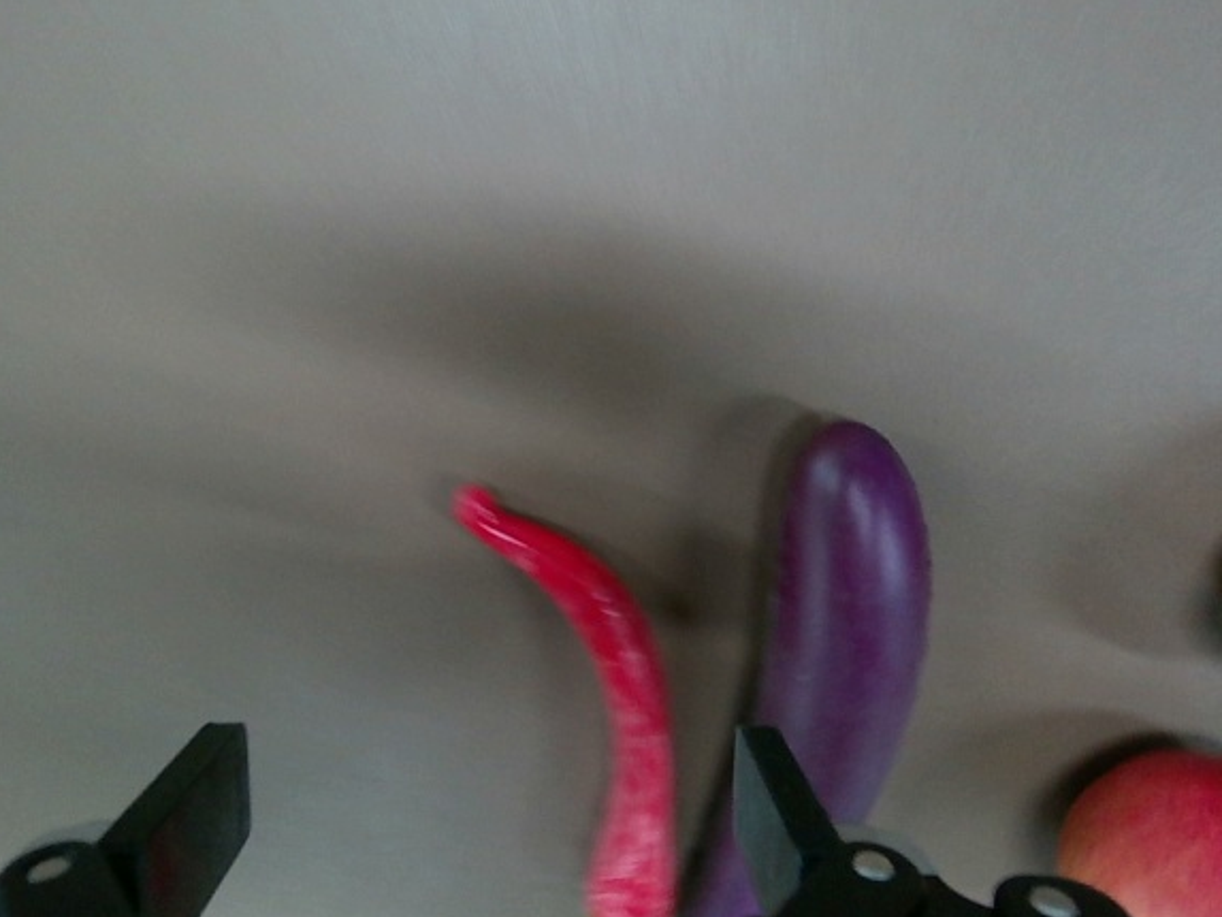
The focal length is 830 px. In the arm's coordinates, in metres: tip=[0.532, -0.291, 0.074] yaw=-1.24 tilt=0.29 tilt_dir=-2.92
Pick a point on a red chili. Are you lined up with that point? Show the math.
Red chili: at (632, 879)
Going straight down, the gripper lands at: (517, 556)
Offset right in the picture ≈ 0.034 m
Offset up in the picture ≈ -0.110 m
Picture right, in the arm's axes = (cos(yaw), sin(yaw)) = (cos(-1.24), sin(-1.24)) = (0.325, -0.946)
Picture up, in the arm's axes = (-sin(yaw), cos(yaw)) = (0.946, 0.325)
Move = offset right · picture right + offset up · picture up = 0.034 · (0.325, -0.946) + (-0.110) · (0.946, 0.325) = (-0.093, -0.068) m
Goal = tip + move = (0.532, -0.291) + (-0.093, -0.068) = (0.439, -0.359) m
Distance to move = √((-0.093)² + (-0.068)²) = 0.115 m
Lined up (within 0.02 m)? 0.115 ≥ 0.02, so no
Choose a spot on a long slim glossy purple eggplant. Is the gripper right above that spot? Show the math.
Long slim glossy purple eggplant: at (854, 576)
Going straight down, the gripper lands at: (517, 556)
Offset right in the picture ≈ 0.086 m
Offset up in the picture ≈ 0.006 m (as if seen from straight overhead; perspective puts the point's pixel below the landing spot)
Picture right, in the arm's axes = (cos(yaw), sin(yaw)) = (cos(-1.24), sin(-1.24)) = (0.325, -0.946)
Picture up, in the arm's axes = (-sin(yaw), cos(yaw)) = (0.946, 0.325)
Move = offset right · picture right + offset up · picture up = 0.086 · (0.325, -0.946) + 0.006 · (0.946, 0.325) = (0.034, -0.079) m
Goal = tip + move = (0.532, -0.291) + (0.034, -0.079) = (0.566, -0.370) m
Distance to move = √(0.034² + (-0.079)²) = 0.086 m
Lined up (within 0.02 m)? 0.086 ≥ 0.02, so no
